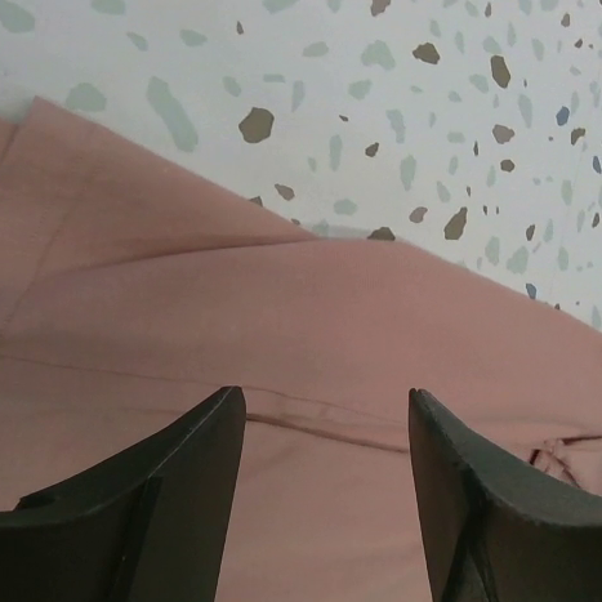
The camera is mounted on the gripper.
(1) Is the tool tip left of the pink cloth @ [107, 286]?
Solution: nope
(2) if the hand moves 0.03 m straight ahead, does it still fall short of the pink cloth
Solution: yep
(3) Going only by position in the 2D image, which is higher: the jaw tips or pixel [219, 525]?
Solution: the jaw tips
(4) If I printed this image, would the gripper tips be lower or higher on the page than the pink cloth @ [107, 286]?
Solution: lower
